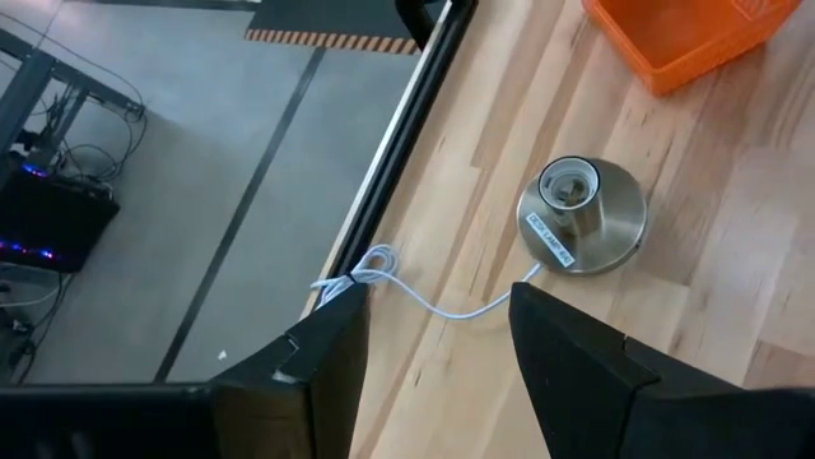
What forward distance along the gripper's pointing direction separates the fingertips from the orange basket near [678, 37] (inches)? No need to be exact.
11 in
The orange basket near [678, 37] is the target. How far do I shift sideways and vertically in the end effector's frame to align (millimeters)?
right: 218 mm / up: 94 mm
